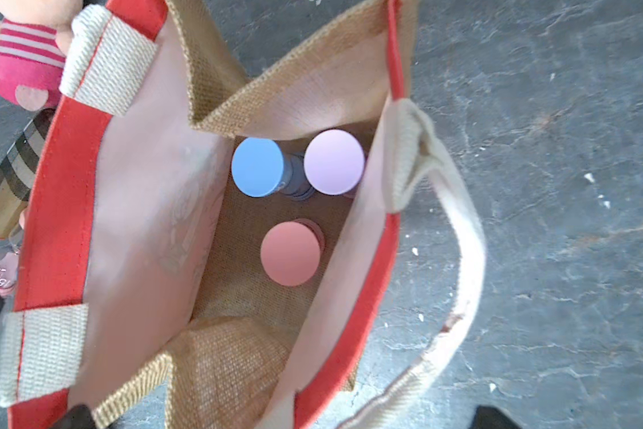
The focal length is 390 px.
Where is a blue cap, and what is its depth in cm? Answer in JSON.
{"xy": [257, 158], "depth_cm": 28.2}
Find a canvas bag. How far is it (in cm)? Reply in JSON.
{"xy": [215, 327], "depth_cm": 22.1}
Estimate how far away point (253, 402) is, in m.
0.22
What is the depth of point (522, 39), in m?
0.34
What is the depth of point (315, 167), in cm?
28.1
